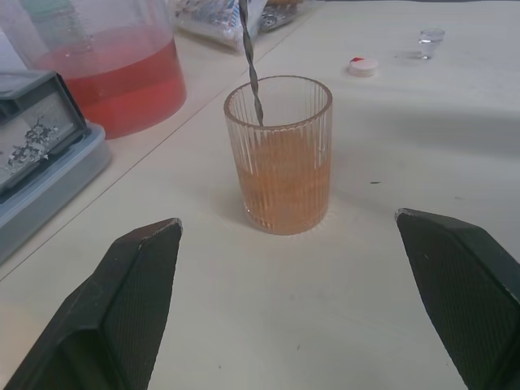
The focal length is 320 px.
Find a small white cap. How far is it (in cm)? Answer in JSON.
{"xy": [363, 66], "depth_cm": 40.1}
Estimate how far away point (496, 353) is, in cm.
6.0
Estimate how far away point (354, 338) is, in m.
0.17
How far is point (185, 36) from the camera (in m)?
0.59
